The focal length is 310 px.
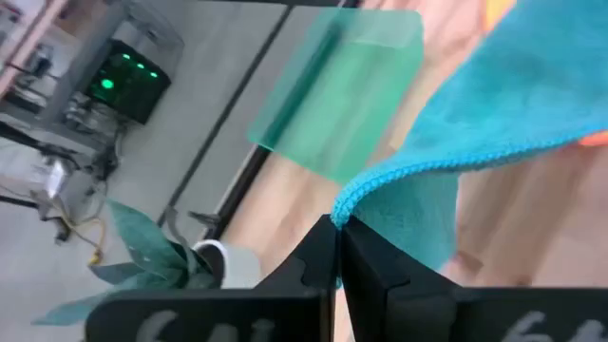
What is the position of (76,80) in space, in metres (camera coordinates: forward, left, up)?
(2.081, 1.575, 0.643)

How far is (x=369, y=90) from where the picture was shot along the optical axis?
0.47 metres

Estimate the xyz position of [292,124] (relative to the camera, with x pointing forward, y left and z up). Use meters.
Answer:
(0.518, 0.024, 0.083)

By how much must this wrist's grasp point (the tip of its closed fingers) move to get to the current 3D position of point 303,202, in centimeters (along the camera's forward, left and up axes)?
(34.1, 1.5, -2.3)

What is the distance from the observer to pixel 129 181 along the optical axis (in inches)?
88.85

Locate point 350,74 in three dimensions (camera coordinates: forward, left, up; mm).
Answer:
(498, -70, 162)

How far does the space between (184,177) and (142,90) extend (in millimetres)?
924

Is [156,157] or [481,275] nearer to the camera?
[481,275]

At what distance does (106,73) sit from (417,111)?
2.46 m

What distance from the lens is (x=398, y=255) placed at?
2.84 inches

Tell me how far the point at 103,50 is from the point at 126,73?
0.655ft

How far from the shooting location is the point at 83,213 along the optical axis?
2.40m

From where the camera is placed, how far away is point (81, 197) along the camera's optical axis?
8.122ft

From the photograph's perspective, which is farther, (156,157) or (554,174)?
(156,157)

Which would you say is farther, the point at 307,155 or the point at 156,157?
the point at 156,157

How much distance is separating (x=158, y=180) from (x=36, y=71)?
110.2cm

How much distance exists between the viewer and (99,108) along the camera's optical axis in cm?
239.7

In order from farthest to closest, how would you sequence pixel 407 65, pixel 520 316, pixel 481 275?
pixel 407 65, pixel 481 275, pixel 520 316

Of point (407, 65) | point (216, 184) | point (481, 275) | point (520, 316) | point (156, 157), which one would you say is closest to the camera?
point (520, 316)

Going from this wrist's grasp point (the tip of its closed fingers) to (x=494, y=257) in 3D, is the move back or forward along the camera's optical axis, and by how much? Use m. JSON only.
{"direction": "forward", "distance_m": 0.205}

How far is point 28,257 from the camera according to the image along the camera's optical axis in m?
2.54

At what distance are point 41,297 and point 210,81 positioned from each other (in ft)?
6.59

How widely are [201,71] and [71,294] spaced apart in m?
1.81

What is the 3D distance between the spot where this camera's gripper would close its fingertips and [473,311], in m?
0.07

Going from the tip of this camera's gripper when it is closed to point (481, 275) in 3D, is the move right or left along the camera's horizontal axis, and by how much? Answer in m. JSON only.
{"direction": "right", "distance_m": 0.170}

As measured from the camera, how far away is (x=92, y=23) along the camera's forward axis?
2.23 metres

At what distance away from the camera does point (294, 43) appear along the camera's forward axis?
6.343 ft
